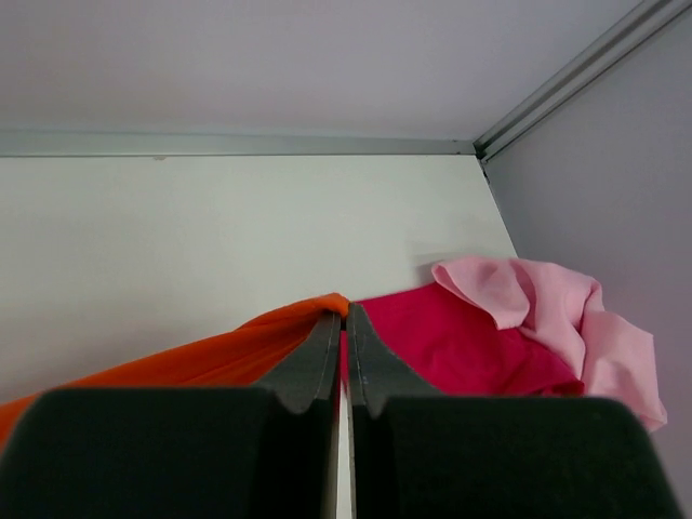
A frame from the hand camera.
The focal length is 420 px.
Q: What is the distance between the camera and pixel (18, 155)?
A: ~31.6 cm
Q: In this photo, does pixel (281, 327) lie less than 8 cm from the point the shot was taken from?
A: no
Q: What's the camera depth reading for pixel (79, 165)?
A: ~33.0 cm
